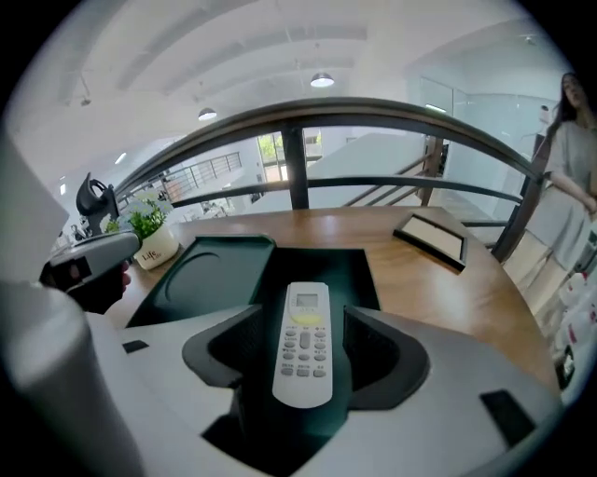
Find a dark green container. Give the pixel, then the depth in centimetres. column 363, row 271, 15.8 cm
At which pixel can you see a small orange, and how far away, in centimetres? I can't see the small orange here.
